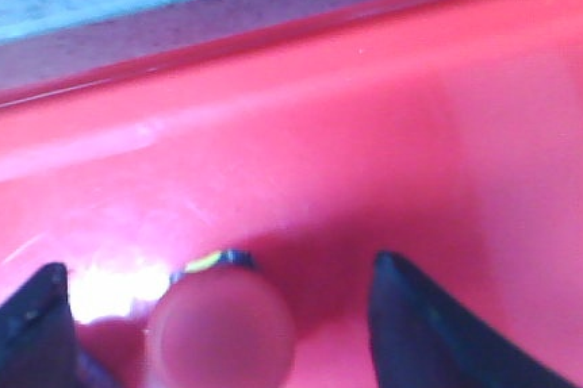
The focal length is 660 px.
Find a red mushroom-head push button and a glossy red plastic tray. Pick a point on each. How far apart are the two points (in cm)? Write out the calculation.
Red mushroom-head push button: at (219, 344), depth: about 16.5 cm
Glossy red plastic tray: at (357, 145), depth: about 24.7 cm
Difference across the image: about 7.0 cm
Depth difference = 24.7 - 16.5 = 8.2 cm
Total distance = sqrt(difference across the image^2 + depth difference^2) = sqrt(7.0^2 + 8.2^2) = 10.8 cm
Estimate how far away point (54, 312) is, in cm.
9.8
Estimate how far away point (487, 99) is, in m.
0.25
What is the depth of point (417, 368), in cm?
9.2
